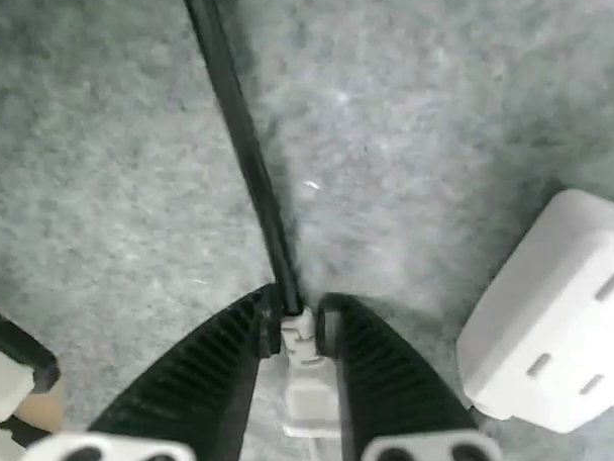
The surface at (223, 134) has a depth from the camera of 105 millimeters.
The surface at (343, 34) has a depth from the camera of 89 millimeters.
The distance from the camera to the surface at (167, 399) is 88 millimeters.
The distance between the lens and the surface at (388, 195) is 106 millimeters.
